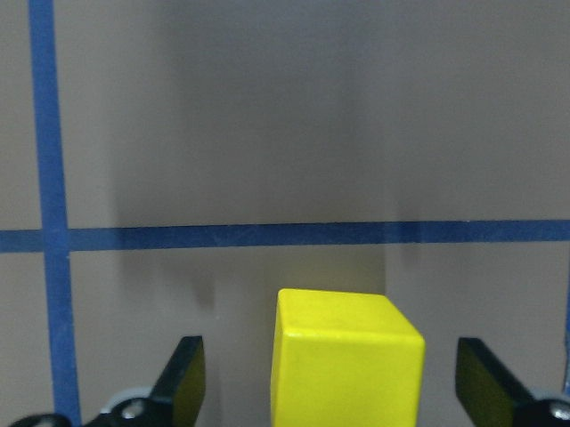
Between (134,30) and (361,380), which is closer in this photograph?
(361,380)

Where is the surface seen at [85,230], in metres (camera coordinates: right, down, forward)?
(-0.086, 0.007, 0.175)

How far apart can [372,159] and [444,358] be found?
0.330ft

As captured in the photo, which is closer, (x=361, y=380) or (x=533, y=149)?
(x=361, y=380)

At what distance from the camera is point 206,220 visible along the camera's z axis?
0.582 feet

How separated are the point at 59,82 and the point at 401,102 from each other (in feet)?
0.467

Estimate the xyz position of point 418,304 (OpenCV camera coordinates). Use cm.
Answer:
(6.0, 4.1, 19.1)

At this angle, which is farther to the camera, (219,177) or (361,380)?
(219,177)

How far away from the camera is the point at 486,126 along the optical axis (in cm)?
18.1

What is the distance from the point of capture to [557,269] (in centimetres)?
19.2

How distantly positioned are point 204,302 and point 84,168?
76mm

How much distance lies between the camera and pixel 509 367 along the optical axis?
0.198m

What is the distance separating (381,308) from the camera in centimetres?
16.3

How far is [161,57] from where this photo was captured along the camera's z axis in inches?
6.67

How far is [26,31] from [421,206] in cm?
18.0

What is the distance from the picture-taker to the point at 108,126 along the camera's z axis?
0.171 m

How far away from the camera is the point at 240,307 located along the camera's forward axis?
0.184m

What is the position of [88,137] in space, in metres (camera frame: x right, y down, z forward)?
(-0.082, -0.032, 0.171)

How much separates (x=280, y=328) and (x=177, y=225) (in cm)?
6.3

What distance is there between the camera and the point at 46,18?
0.165m

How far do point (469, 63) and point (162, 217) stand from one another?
147mm
